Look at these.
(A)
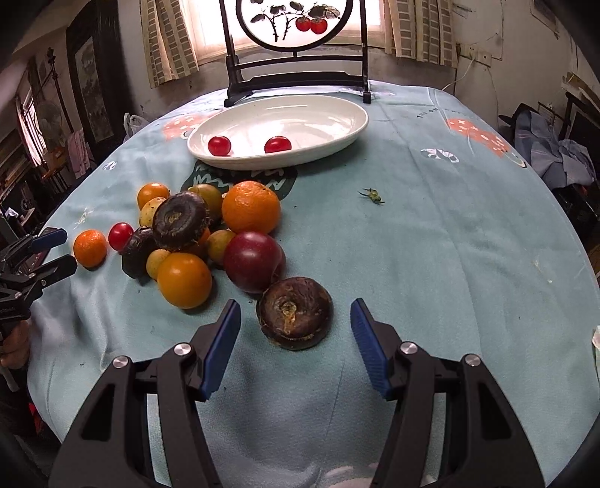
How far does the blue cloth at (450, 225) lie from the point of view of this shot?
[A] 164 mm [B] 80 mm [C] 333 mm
A
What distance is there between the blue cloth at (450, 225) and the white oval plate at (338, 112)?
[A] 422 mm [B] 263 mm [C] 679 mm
B
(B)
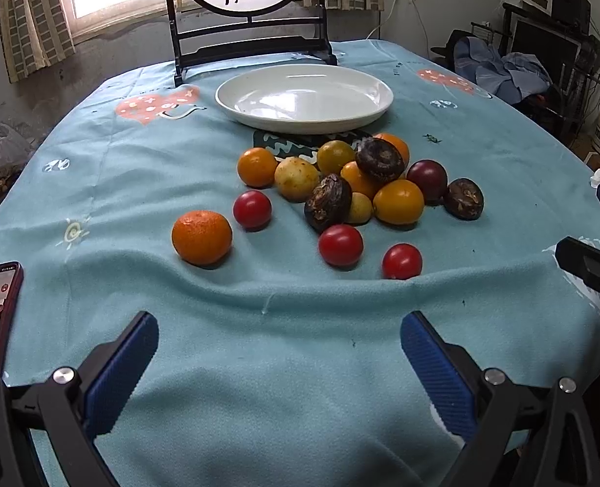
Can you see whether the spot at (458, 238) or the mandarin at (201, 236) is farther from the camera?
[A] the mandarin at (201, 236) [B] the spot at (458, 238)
B
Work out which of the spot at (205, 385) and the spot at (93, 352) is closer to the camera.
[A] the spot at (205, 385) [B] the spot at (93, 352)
B
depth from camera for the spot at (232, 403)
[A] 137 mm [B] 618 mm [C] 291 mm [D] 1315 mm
A
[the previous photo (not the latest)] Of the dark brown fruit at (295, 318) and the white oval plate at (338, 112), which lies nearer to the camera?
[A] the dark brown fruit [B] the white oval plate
A
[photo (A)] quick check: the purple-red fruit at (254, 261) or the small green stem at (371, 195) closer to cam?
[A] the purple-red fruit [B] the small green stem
A
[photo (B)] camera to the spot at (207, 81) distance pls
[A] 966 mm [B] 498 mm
B
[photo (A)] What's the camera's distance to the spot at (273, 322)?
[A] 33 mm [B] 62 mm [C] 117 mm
C
